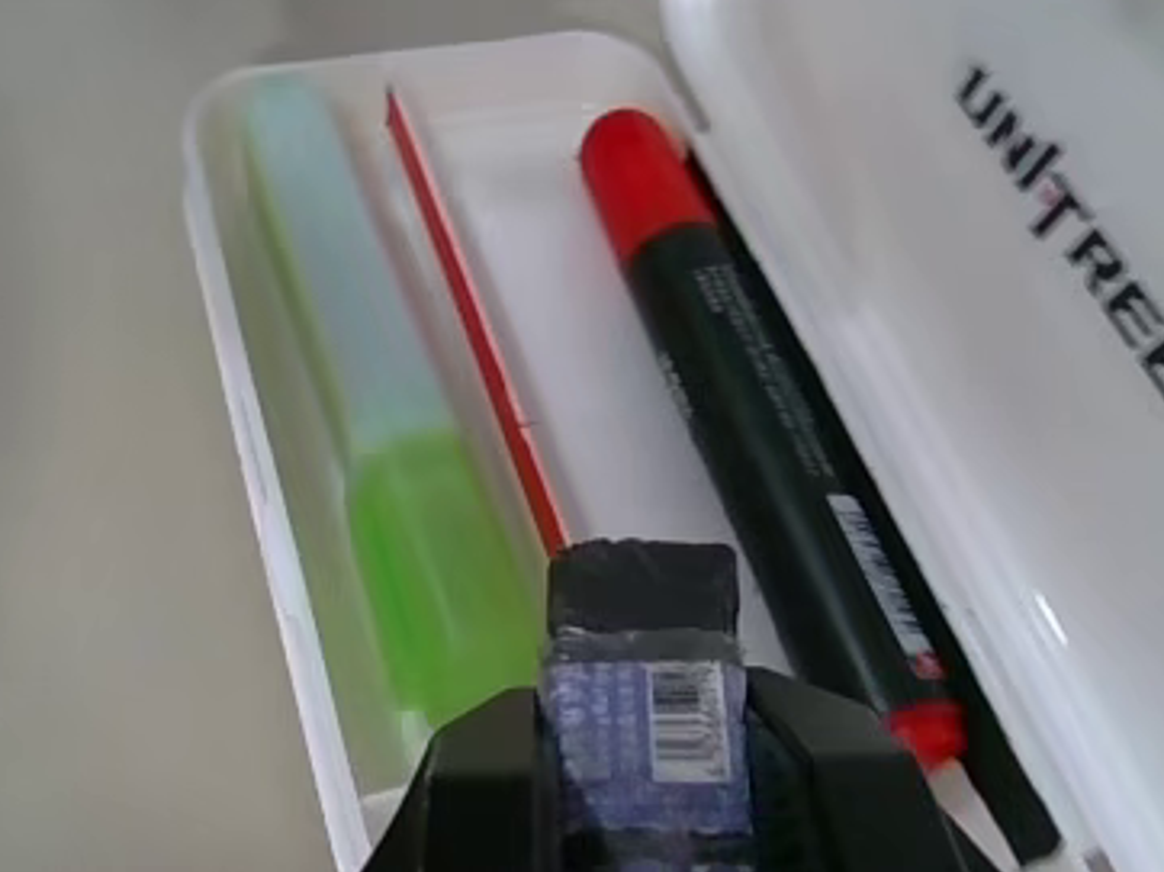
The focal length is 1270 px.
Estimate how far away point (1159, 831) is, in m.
0.153
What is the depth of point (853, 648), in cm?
17.0
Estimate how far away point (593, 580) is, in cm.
9.3
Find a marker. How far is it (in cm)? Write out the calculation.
Position in the image: (847, 616)
Edge pixels: (712, 469), (814, 421)
Size in the image = sqrt((814 - 712)^2 + (469 - 421)^2) = 113 px
Real size ≈ 1.6 cm
Depth = focal length * real size / size in the image = 1270 * 1.6 / 113 = 18.0 cm
